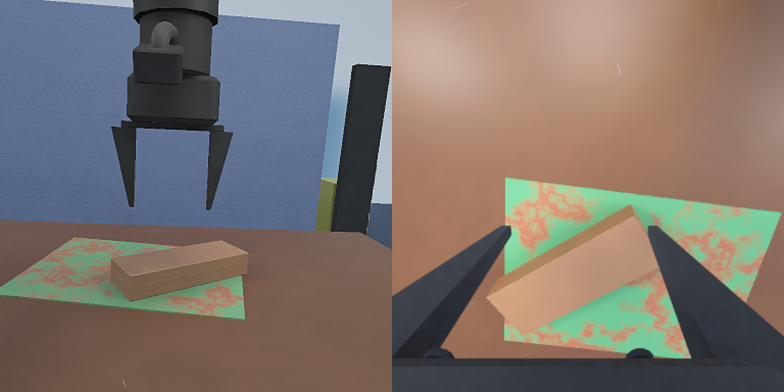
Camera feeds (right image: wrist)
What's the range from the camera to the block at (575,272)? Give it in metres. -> Estimated at 0.232 metres.
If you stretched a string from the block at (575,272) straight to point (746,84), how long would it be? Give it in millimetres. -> 233 millimetres or so.
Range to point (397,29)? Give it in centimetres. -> Around 20.6 centimetres.
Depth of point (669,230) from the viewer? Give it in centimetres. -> Depth: 24.7 centimetres.
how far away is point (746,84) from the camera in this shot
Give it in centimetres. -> The depth is 20.2 centimetres.
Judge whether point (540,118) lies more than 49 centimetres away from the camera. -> no
